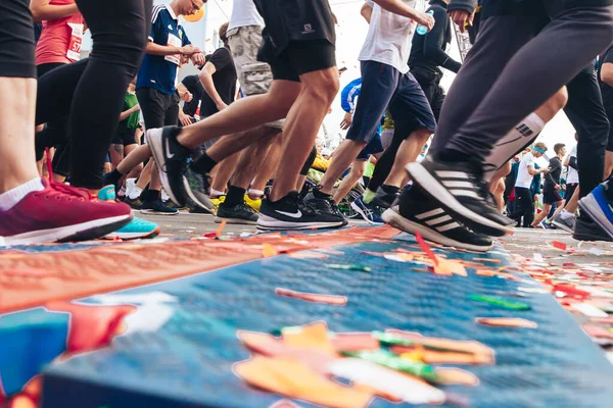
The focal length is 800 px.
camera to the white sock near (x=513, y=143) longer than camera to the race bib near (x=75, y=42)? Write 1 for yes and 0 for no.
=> 0
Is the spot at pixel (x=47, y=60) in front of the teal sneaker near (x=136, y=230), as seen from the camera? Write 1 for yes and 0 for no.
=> 0
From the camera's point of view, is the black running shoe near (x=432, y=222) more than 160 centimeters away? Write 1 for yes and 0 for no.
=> 1
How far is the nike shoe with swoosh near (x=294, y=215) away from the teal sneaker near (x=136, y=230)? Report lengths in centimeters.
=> Somewhere around 74.0 centimeters.
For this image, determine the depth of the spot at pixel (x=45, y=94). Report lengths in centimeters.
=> Roughly 242.5 centimeters.
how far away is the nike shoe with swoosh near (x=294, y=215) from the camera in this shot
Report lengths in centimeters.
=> That's 272.4 centimeters.
